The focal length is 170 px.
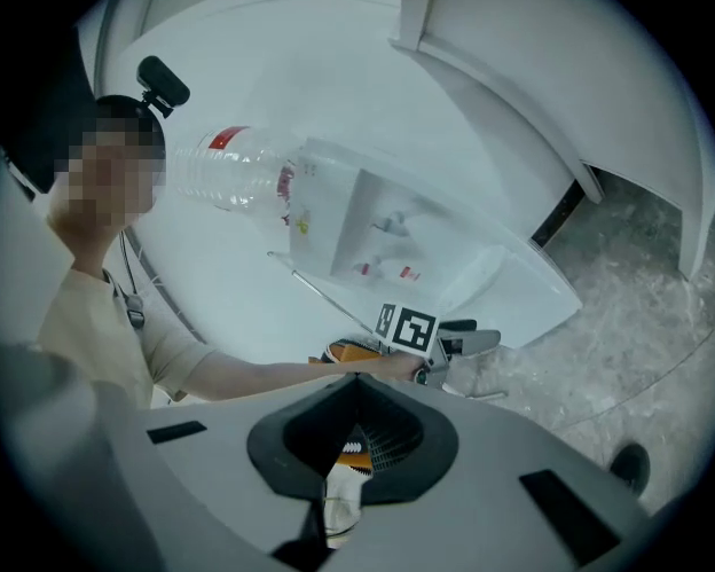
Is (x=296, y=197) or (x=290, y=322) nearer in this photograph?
(x=296, y=197)

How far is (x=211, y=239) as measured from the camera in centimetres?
80.1

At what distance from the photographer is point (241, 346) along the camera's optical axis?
2008 mm

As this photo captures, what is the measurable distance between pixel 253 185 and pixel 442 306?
558mm

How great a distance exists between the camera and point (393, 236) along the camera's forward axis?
34.1 centimetres

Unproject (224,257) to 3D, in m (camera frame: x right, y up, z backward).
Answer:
(-0.797, 0.175, -0.882)

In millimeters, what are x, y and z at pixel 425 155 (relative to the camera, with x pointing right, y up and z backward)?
(194, 375, -412)

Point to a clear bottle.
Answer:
(234, 167)

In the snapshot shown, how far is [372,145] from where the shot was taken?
1.336 feet

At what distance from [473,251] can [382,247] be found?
0.637ft

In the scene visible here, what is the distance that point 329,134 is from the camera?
1.251ft

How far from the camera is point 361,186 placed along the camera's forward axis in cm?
25.9

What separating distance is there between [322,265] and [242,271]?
821 millimetres

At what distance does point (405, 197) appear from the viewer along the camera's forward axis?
0.272 metres

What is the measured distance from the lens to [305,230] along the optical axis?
0.331 meters

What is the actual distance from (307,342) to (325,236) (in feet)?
4.150

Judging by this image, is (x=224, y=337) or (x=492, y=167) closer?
(x=492, y=167)

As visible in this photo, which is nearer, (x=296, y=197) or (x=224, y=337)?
(x=296, y=197)
